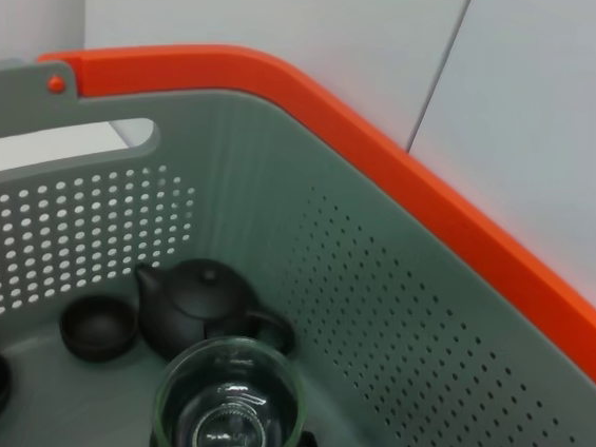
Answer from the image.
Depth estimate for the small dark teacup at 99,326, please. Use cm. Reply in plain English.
From the viewpoint of this photo, the small dark teacup at 99,326 is 44.0 centimeters away.
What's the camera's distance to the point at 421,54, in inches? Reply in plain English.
The estimated depth of the point at 421,54 from the camera is 13.2 inches.
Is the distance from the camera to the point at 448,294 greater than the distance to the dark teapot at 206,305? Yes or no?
No.
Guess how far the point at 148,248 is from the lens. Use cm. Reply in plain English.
The point at 148,248 sits 45.1 centimeters from the camera.
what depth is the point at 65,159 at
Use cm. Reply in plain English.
Seen from the camera, the point at 65,159 lies at a depth of 37.9 centimeters.
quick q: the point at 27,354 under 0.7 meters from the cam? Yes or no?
Yes.
